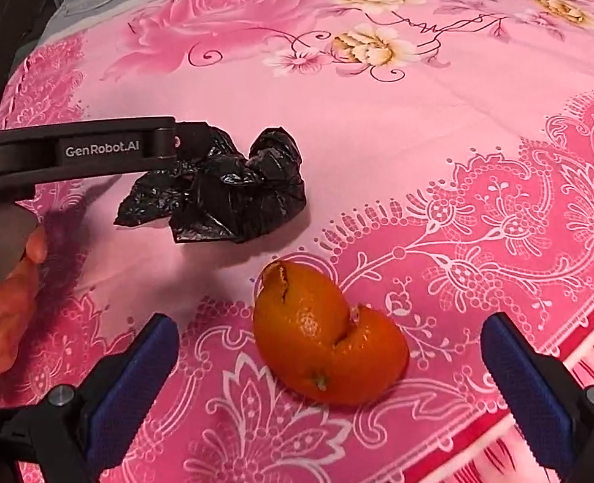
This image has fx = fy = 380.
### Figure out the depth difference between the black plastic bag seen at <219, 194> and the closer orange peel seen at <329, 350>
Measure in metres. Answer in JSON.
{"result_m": 0.054}

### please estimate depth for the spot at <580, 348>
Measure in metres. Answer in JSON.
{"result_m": 0.142}

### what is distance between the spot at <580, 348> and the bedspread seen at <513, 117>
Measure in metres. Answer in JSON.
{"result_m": 0.183}

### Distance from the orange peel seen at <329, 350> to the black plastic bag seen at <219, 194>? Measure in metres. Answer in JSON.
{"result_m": 0.098}

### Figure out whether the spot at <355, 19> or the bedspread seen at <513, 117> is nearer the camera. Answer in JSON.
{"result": "bedspread seen at <513, 117>"}

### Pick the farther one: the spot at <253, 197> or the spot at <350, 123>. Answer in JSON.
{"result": "spot at <350, 123>"}

